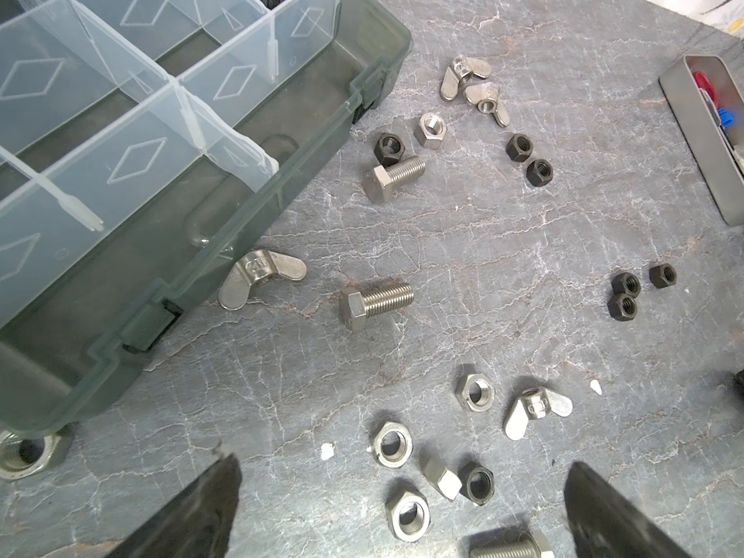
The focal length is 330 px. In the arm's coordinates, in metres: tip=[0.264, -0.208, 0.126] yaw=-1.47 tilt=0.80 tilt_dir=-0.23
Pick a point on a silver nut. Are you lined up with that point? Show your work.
Silver nut: at (23, 454)
Where the gripper would land if it went straight down: (336, 429)
Offset right in the image ~ -0.151 m
Offset up in the image ~ -0.005 m
Image right, in the arm's axes = (cos(yaw), sin(yaw)) = (cos(-1.47), sin(-1.47)) = (0.101, -0.995)
Image up, in the arm's axes = (-sin(yaw), cos(yaw)) = (0.995, 0.101)
Move = offset right * image right + offset up * image up = -0.151 * (0.101, -0.995) + (-0.005) * (0.995, 0.101) = (-0.020, 0.150) m
Target = tip + move = (0.264, -0.208) + (-0.020, 0.150) = (0.244, -0.058) m
Distance to move = sqrt((-0.020)**2 + 0.150**2) = 0.151 m
Lined up (within 0.02 m)? 0.151 >= 0.02, so no
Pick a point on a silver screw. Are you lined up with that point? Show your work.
Silver screw: at (512, 557)
Where the gripper would land if it went straight down: (336, 429)
Offset right in the image ~ 0.110 m
Offset up in the image ~ -0.072 m
Image right, in the arm's axes = (cos(yaw), sin(yaw)) = (cos(-1.47), sin(-1.47)) = (0.101, -0.995)
Image up, in the arm's axes = (-sin(yaw), cos(yaw)) = (0.995, 0.101)
Move = offset right * image right + offset up * image up = 0.110 * (0.101, -0.995) + (-0.072) * (0.995, 0.101) = (-0.061, -0.117) m
Target = tip + move = (0.264, -0.208) + (-0.061, -0.117) = (0.203, -0.325) m
Distance to move = sqrt((-0.061)**2 + (-0.117)**2) = 0.132 m
Lined up (within 0.02 m)? 0.132 >= 0.02, so no
